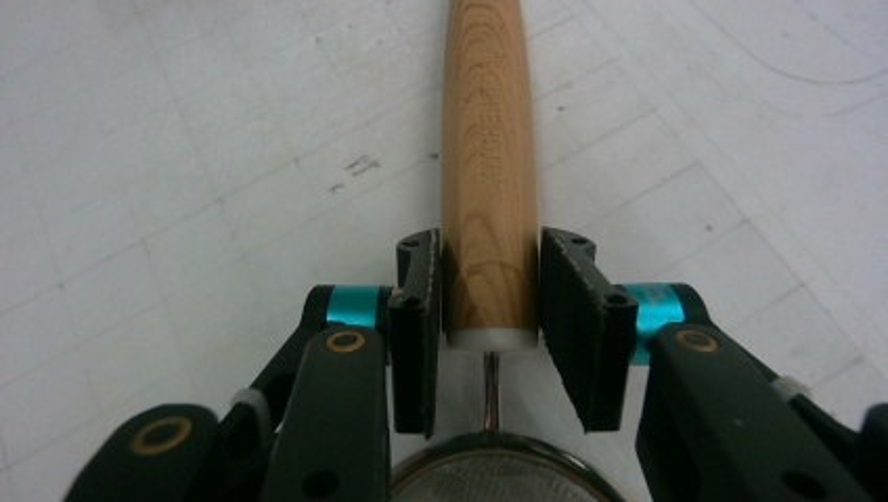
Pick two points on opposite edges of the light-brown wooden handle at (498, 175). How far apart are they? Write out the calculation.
Real size ~ 2.0 cm
Endpoints: (442, 175), (535, 175)
Apparent size = 535 - 442 = 93 px
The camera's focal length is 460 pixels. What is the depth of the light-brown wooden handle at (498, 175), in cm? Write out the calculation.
Distance from the camera = focal length * real size / apparent size = 460 * 2.0 / 93 = 9.9 cm
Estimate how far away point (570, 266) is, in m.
0.077
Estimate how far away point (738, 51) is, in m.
0.133
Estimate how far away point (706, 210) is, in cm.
12.0
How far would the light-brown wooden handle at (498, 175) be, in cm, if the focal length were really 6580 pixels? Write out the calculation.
Distance from the camera = focal length * real size / apparent size = 6580 * 2.0 / 93 = 141.5 cm
